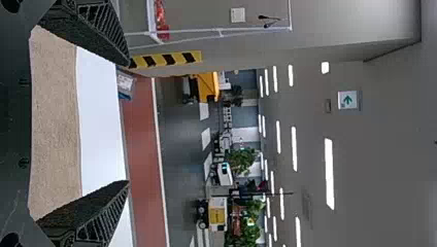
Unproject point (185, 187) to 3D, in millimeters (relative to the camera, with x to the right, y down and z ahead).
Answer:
(-662, 1329, 4534)

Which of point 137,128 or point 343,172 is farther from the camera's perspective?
point 343,172

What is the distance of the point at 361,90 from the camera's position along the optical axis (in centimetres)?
284.4

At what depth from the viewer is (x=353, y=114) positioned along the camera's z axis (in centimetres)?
305.4

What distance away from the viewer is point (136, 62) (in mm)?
2122

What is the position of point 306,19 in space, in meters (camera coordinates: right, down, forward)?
(0.771, -0.900, 1.943)

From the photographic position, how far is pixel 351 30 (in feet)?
6.287

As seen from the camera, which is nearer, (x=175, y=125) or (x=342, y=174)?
(x=342, y=174)

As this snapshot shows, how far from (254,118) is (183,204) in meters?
7.284

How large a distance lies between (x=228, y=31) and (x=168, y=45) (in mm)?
559

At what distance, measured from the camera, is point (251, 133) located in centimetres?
1097.6

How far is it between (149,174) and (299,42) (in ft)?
7.366

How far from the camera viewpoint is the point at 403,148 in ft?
7.116

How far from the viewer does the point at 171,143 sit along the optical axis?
3790 mm

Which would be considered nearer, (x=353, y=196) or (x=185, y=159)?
(x=353, y=196)

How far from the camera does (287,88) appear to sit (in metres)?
6.853

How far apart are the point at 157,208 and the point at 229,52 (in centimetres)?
222.6
